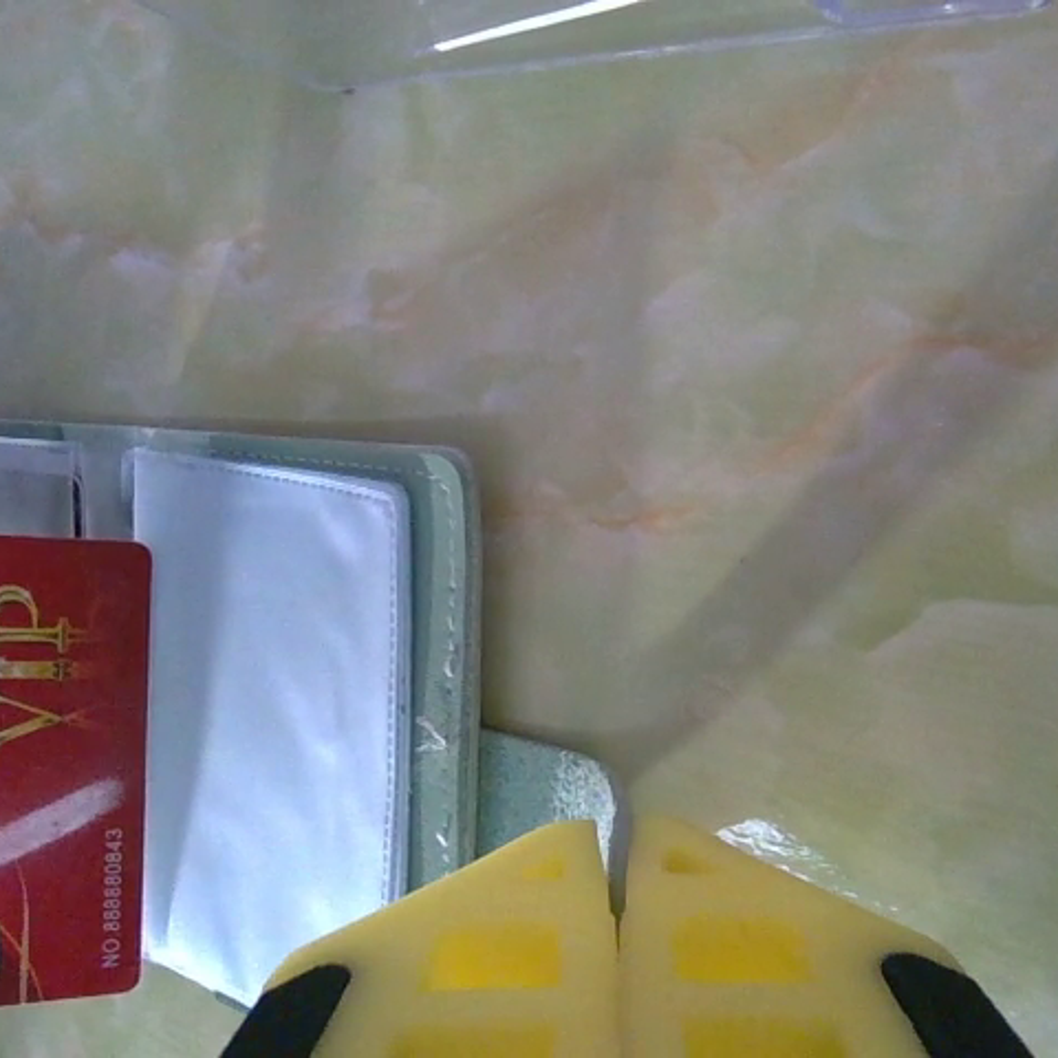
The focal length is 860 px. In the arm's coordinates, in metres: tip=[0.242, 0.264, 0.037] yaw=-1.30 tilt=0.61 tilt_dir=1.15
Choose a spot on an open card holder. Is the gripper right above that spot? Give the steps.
Open card holder: at (455, 662)
Going straight down, the gripper lands at: (701, 792)
Gap right in the image ≈ -0.034 m
Gap up in the image ≈ 0.017 m
Image right, in the arm's axes = (cos(yaw), sin(yaw)) = (cos(-1.30), sin(-1.30)) = (0.267, -0.964)
Image up, in the arm's axes = (-sin(yaw), cos(yaw)) = (0.964, 0.267)
Move = gap right × image right + gap up × image up = -0.034 × (0.267, -0.964) + 0.017 × (0.964, 0.267) = (0.007, 0.037) m
Goal = tip + move = (0.242, 0.264) + (0.007, 0.037) = (0.249, 0.301) m
Length of the move = √(0.007² + 0.037²) = 0.038 m
Lined up (within 0.02 m)? 0.038 ≥ 0.02, so no
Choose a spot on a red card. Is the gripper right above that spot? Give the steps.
Red card: at (9, 772)
Going straight down, the gripper lands at: (701, 792)
Gap right in the image ≈ -0.117 m
Gap up in the image ≈ -0.006 m (measured in the arm's xy plane; from this camera angle, the point appears above the landing spot)
Image right, in the arm's axes = (cos(yaw), sin(yaw)) = (cos(-1.30), sin(-1.30)) = (0.267, -0.964)
Image up, in the arm's axes = (-sin(yaw), cos(yaw)) = (0.964, 0.267)
Move = gap right × image right + gap up × image up = -0.117 × (0.267, -0.964) + (-0.006) × (0.964, 0.267) = (-0.037, 0.111) m
Goal = tip + move = (0.242, 0.264) + (-0.037, 0.111) = (0.205, 0.375) m
Length of the move = √((-0.037)² + 0.111²) = 0.117 m
Lined up (within 0.02 m)? 0.117 ≥ 0.02, so no
